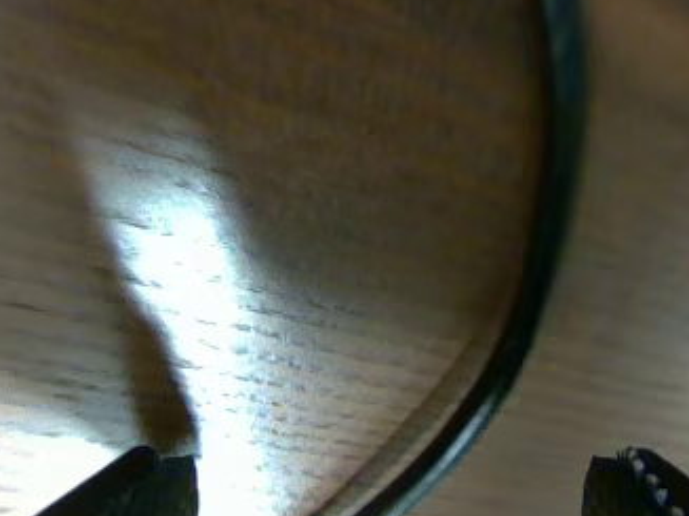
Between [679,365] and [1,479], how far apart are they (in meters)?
0.10

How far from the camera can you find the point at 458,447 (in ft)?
0.34

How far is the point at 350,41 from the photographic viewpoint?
0.07 m

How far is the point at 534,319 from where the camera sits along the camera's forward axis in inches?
3.65

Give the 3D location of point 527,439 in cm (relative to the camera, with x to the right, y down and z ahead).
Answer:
(2.9, 2.9, 10.8)

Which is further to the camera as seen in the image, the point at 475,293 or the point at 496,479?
the point at 496,479

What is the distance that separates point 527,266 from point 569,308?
0.01m

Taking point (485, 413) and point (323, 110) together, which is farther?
point (485, 413)

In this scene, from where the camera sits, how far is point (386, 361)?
0.09 meters

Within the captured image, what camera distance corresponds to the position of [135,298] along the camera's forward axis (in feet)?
0.27

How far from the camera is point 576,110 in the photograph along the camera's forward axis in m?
0.07

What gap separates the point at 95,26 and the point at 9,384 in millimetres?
48

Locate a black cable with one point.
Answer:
[550, 226]

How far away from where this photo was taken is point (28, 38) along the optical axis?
0.07m

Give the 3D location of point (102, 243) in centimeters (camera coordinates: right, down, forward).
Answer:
(-2.7, -0.2, 7.8)

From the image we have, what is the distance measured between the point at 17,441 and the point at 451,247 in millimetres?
63

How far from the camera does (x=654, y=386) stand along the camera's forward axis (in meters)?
0.10

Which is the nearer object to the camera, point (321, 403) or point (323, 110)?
point (323, 110)
